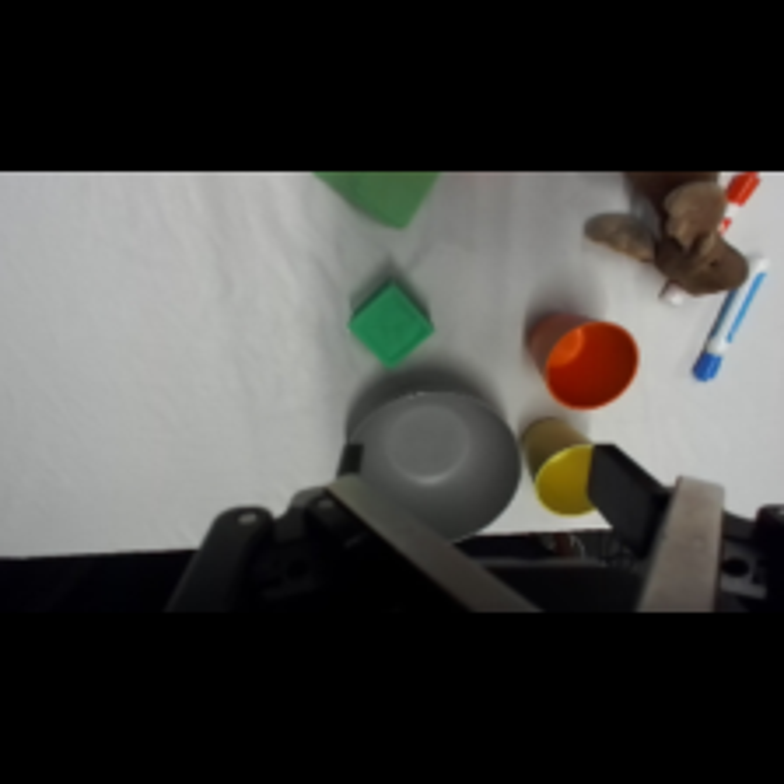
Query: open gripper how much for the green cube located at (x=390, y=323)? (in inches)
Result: 2.3 inches
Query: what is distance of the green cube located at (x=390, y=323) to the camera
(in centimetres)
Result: 37.7 centimetres
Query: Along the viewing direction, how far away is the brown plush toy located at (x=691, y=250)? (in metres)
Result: 0.343 metres
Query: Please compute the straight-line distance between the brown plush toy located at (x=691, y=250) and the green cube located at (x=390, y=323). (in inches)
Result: 9.9 inches
